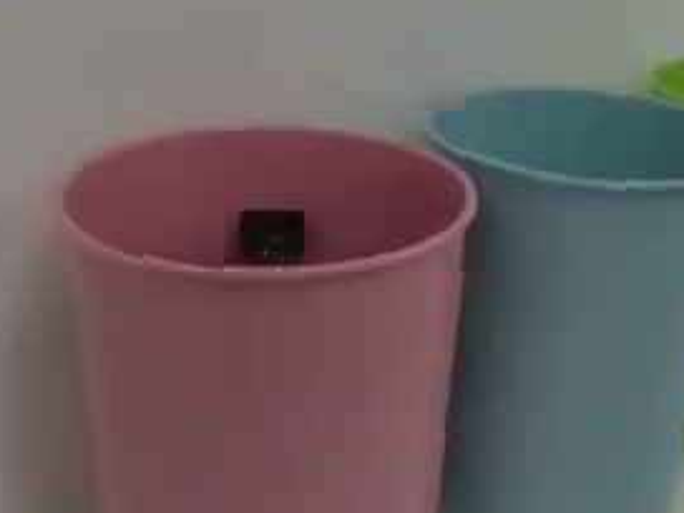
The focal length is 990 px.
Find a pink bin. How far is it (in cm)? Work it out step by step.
Location: (270, 474)
Opposite edges: (91, 431), (443, 431)
Size in the image = 443 - 91 = 352 px
Physical size ≈ 14.0 cm
Distance = focal length × physical size / size in the image = 990 × 14.0 / 352 = 39.4 cm
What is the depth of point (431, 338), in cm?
37.5
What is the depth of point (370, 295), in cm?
33.9
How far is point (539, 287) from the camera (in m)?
0.446
